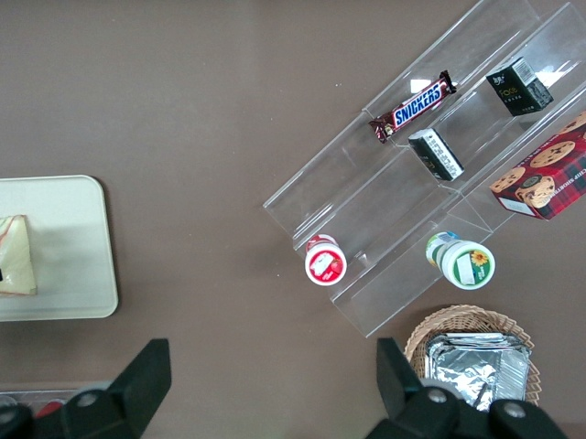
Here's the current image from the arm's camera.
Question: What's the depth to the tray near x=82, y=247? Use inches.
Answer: 25.3 inches

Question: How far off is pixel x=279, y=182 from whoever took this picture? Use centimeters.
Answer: 62.0 centimeters

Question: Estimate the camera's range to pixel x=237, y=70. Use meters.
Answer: 0.590 meters

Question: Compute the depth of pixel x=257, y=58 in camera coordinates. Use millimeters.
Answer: 586 millimeters

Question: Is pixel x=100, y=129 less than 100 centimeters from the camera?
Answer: yes

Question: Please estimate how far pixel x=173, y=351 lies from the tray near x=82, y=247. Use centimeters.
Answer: 24.7 centimeters

